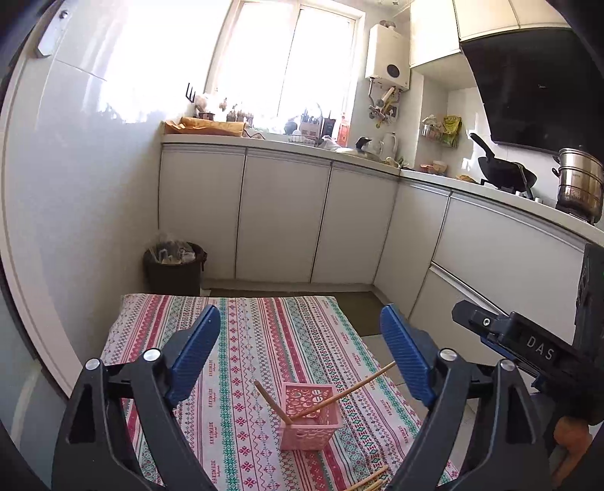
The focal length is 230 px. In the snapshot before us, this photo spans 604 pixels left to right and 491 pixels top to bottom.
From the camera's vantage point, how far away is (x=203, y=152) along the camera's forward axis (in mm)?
898

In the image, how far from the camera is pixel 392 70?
1.244m

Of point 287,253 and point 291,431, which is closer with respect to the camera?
point 291,431

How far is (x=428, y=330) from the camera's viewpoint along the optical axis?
0.889 metres

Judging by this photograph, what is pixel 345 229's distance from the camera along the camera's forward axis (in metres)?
1.192

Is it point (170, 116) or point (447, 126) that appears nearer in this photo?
point (170, 116)

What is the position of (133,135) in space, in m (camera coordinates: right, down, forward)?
(-0.565, -0.375, 0.561)

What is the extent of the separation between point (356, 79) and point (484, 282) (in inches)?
62.18

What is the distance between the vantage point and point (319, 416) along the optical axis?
10.38 inches

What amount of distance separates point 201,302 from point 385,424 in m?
0.515

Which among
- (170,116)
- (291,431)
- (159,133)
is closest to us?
(291,431)

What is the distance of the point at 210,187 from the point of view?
96.2cm

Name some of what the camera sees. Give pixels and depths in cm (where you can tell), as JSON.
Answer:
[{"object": "black wok", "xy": [506, 170]}, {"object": "steel pot", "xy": [580, 185]}, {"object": "dark waste bin", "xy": [177, 269], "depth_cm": 78.8}, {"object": "striped patterned cloth", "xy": [242, 340], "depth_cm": 47.4}, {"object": "pink lattice basket", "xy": [308, 419], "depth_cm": 25.6}]

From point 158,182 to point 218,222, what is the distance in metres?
0.353

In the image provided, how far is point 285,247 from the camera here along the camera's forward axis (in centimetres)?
115.5

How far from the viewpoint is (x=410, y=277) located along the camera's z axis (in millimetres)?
1052

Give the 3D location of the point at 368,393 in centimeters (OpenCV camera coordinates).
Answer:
(13.2, 29.0, 38.3)

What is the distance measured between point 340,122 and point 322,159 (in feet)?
2.455
